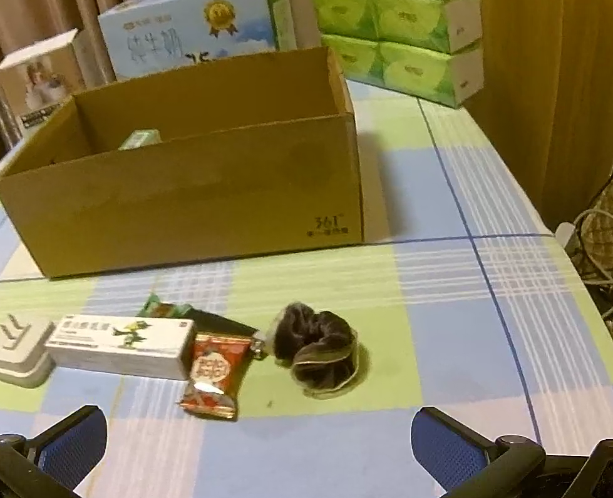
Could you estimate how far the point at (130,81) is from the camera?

About 51.7 cm

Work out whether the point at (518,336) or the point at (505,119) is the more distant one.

The point at (505,119)

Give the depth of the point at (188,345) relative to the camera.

About 32.9 cm

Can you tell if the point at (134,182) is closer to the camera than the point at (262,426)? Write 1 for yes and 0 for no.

0

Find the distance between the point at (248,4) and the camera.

About 57.6 cm

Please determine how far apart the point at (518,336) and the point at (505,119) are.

About 61.8 cm

